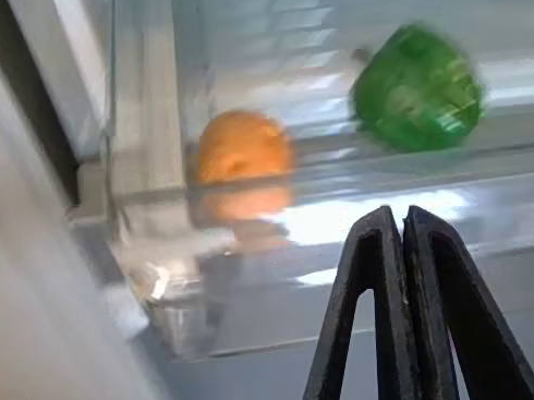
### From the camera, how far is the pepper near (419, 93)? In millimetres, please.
512 millimetres

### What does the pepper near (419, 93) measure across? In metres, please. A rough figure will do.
0.09 metres

